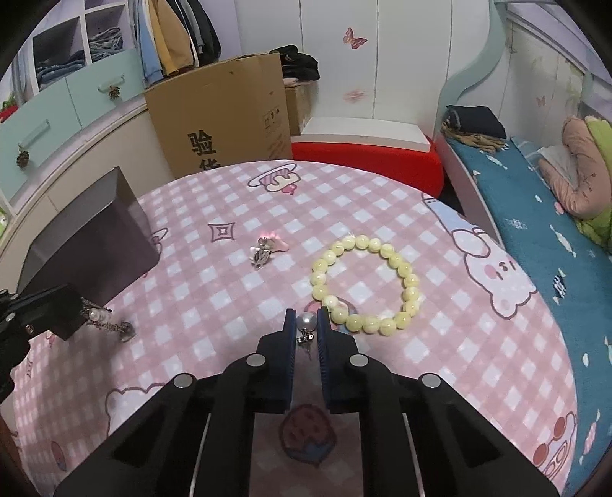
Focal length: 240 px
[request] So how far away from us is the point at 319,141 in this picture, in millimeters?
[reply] 1052 mm
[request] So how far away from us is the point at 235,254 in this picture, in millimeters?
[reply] 167 mm
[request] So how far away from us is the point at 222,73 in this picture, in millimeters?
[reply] 502 mm
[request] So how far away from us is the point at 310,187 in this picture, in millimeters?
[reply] 210 mm
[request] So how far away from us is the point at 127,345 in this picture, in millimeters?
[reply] 122 mm
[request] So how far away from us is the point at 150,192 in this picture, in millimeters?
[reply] 245 mm
